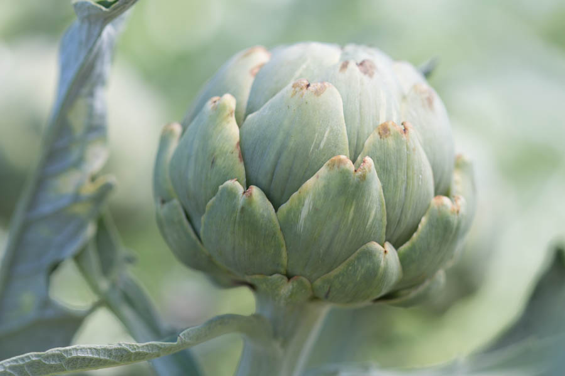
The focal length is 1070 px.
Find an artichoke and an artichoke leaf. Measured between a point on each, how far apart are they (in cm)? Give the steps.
Artichoke: pixel (314, 175), depth: about 30.7 cm
Artichoke leaf: pixel (206, 156), depth: about 31.9 cm
Difference across the image: about 3.2 cm
Depth difference = 31.9 - 30.7 = 1.2 cm
Straight-line distance = sqrt(difference across the image^2 + depth difference^2) = sqrt(3.2^2 + 1.2^2) = 3.4 cm
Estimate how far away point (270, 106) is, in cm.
31.6
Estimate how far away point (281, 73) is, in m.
0.326
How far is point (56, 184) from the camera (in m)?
0.385
